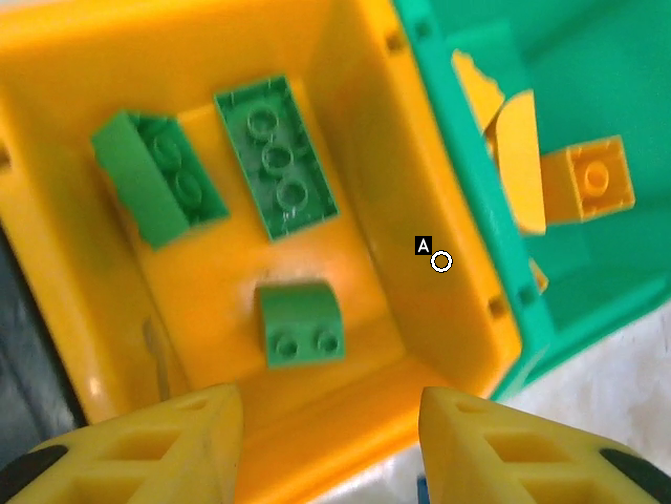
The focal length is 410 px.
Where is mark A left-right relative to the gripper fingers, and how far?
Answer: right 37 millimeters
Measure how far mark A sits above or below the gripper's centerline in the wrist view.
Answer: up 8 millimeters
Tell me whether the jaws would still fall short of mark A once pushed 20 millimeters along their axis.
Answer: yes
